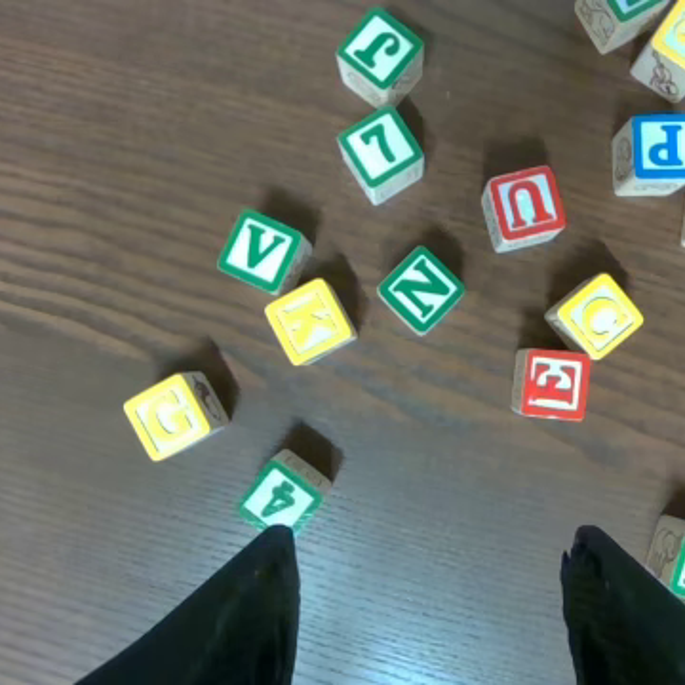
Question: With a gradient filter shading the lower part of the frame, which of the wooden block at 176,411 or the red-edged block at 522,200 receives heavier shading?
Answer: the wooden block

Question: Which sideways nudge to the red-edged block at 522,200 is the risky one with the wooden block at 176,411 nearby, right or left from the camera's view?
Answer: left

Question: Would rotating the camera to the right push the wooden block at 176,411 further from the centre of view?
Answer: yes

